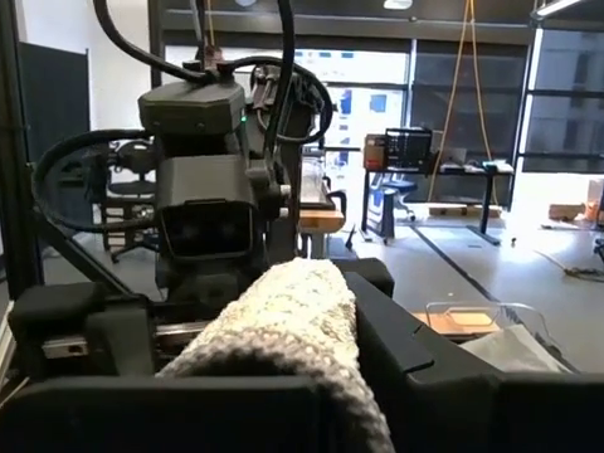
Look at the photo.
(1) What is the depth value of the surface at column 503, row 200?
Solution: 478 cm.
(2) Let me know the depth of the surface at column 389, row 190.
Solution: 426 cm.
(3) What's the range from the camera to the surface at column 326, row 39?
Solution: 446 cm.
(4) What depth would a depth sensor at the camera report for the surface at column 18, row 204?
Solution: 53 cm.
(5) How far off is the surface at column 312, row 208 from whoever took this picture?
Solution: 168 cm.
(6) ok so the surface at column 447, row 400 and the surface at column 317, row 55, which one is further away from the camera in this shot
Solution: The surface at column 317, row 55.
